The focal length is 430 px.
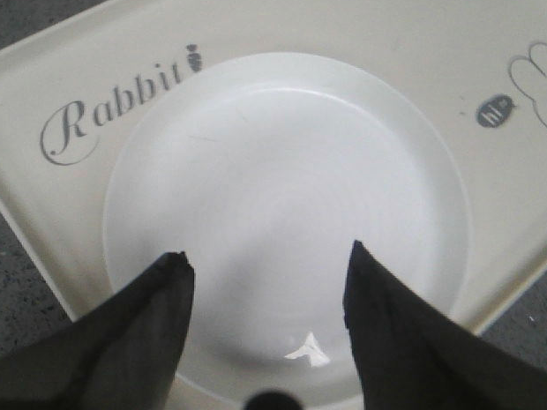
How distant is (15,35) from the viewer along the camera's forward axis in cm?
23.7

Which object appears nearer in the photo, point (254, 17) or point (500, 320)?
point (500, 320)

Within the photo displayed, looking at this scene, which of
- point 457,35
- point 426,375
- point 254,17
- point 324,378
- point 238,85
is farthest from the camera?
point 457,35

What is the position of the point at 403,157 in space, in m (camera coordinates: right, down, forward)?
(0.074, -0.027, 0.247)

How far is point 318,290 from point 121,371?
155 mm

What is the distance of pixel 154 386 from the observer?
0.314 ft

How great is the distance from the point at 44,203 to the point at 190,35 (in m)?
0.124

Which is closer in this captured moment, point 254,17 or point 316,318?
point 316,318

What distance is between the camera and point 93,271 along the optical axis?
0.698ft

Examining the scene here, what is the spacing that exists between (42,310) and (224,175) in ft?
0.355

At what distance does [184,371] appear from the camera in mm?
193

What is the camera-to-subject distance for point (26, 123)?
0.740 feet

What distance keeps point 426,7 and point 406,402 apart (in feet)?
0.896

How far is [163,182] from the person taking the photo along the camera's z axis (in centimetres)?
22.5

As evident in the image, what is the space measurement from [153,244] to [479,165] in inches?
7.60

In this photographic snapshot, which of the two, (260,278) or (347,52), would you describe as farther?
(347,52)

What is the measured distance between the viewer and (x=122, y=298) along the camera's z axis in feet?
0.299

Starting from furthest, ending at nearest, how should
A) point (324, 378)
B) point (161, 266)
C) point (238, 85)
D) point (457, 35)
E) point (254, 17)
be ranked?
point (457, 35) → point (254, 17) → point (238, 85) → point (324, 378) → point (161, 266)

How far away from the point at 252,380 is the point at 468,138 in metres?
0.185

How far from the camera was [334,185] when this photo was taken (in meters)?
0.241

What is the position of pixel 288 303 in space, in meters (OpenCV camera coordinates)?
(0.007, 0.050, 0.221)

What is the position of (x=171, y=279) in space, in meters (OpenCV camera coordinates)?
(-0.024, 0.018, 0.102)

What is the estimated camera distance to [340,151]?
9.70 inches
